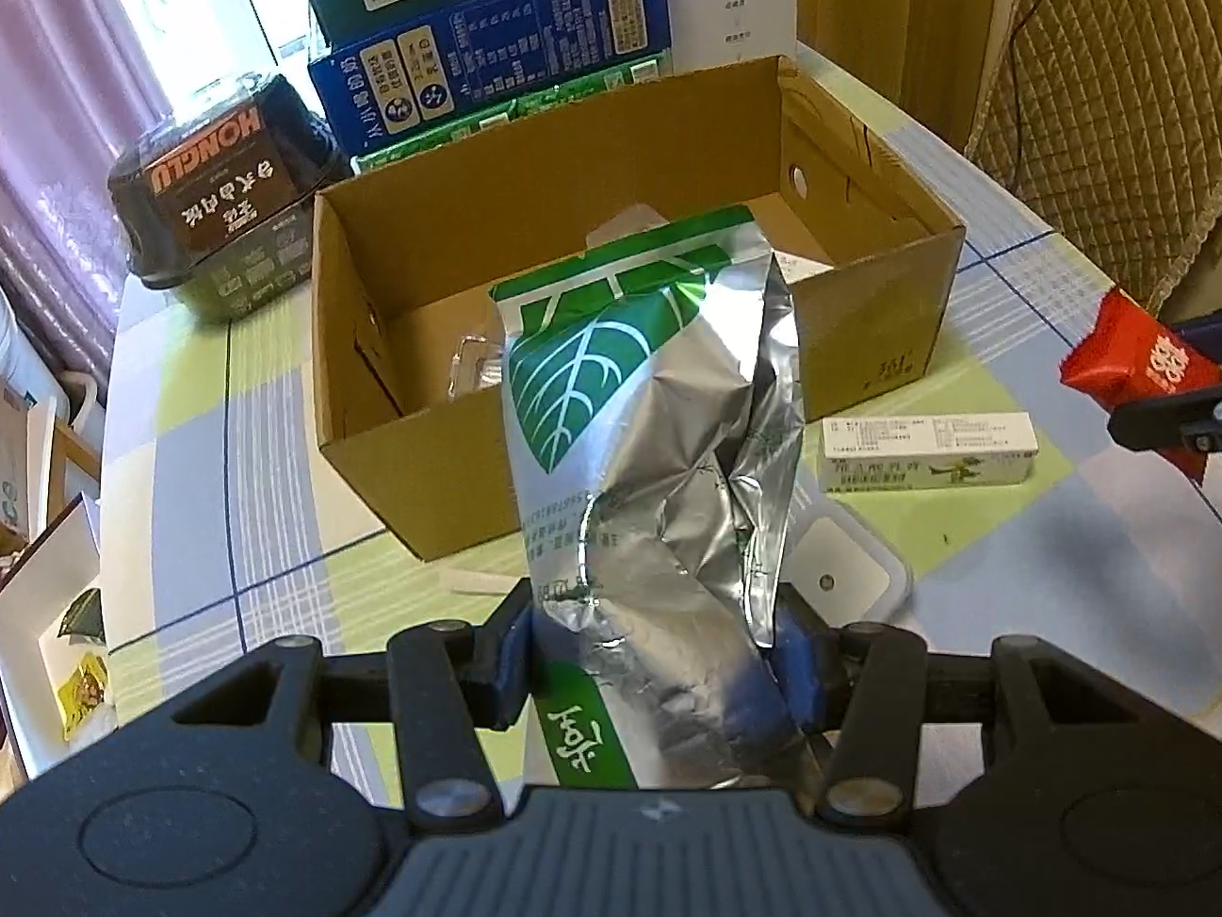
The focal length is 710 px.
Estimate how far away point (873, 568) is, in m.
0.315
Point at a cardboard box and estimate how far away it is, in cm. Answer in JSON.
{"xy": [509, 201], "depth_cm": 46.3}
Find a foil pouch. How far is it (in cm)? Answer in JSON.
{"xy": [655, 417], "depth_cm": 13.5}
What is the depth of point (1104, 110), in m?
0.744
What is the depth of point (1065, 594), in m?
0.343
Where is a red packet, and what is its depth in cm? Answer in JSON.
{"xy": [1132, 358], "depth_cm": 18.8}
